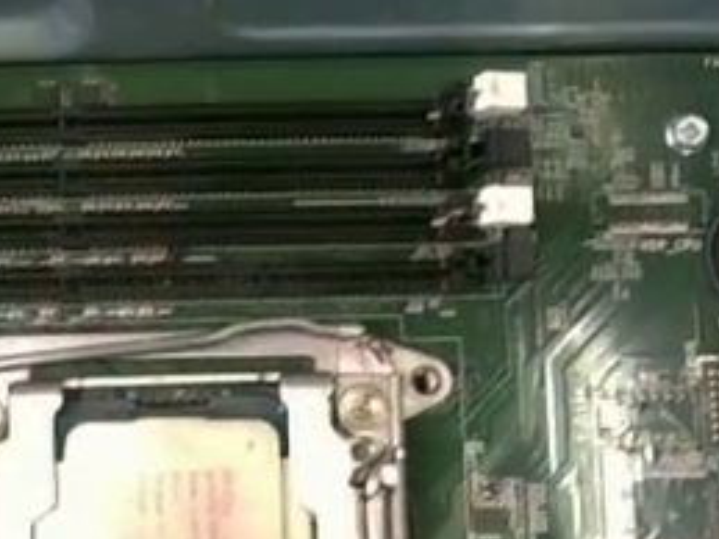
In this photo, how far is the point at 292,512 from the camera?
0.635ft

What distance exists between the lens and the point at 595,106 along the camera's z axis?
223 mm

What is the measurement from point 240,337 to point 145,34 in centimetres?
5.9

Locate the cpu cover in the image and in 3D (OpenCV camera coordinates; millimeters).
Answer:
[356,518], at (-1, 44, 196)

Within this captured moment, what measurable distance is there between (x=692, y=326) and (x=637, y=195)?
2.7cm

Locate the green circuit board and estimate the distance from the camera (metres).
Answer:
(645, 432), 0.213 metres

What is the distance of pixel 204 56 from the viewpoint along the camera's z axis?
215 mm

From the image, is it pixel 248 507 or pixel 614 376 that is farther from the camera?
pixel 614 376

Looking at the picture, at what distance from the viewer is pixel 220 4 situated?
19.6 centimetres

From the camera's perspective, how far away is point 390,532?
0.197m

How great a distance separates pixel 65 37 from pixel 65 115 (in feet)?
0.047

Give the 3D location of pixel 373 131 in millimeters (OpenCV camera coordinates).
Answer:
(2, -25, 211)

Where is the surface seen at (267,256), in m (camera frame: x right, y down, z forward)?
(-0.017, -0.002, 0.207)

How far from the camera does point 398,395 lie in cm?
20.3

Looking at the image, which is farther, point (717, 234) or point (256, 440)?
point (717, 234)

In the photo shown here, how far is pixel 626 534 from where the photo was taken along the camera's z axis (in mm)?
209

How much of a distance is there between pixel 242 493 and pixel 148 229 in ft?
0.171

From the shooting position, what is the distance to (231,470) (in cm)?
19.2
